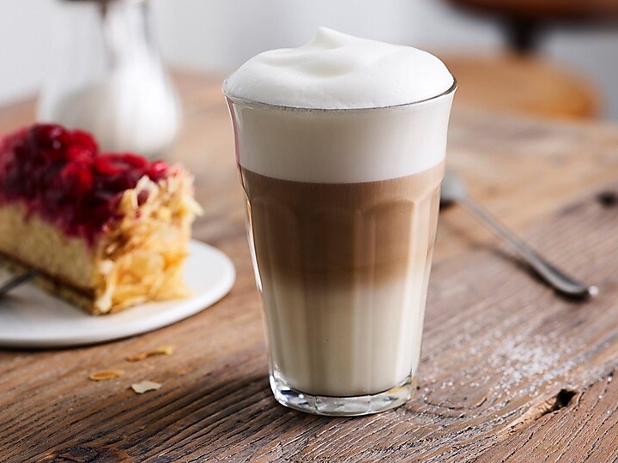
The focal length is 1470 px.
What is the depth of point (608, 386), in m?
0.584
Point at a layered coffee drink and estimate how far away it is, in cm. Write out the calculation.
Location: (341, 211)
Edges: (337, 33), (344, 413)
Apparent span = √((344 - 337)² + (413 - 33)²) = 380 px
Actual span ≈ 14.2 cm
Depth = focal length · actual span / apparent span = 1470 · 14.2 / 380 = 54.9 cm
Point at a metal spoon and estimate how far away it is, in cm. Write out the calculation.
Location: (525, 253)
Edges: (443, 183), (592, 296)
Apparent span = √((592 - 443)² + (296 - 183)²) = 187 px
Actual span ≈ 9.1 cm
Depth = focal length · actual span / apparent span = 1470 · 9.1 / 187 = 71.5 cm
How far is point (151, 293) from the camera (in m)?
0.658
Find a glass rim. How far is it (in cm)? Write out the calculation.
Location: (336, 110)
Edges: (229, 101), (456, 89)
Apparent span = √((456 - 229)² + (101 - 89)²) = 227 px
Actual span ≈ 8.4 cm
Depth = focal length · actual span / apparent span = 1470 · 8.4 / 227 = 54.4 cm
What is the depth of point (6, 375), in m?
0.597
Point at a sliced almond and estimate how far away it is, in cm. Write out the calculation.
Location: (151, 353)
Edges: (125, 359), (173, 347)
Apparent span = √((173 - 125)² + (359 - 347)²) = 49 px
Actual span ≈ 2.1 cm
Depth = focal length · actual span / apparent span = 1470 · 2.1 / 49 = 63.0 cm
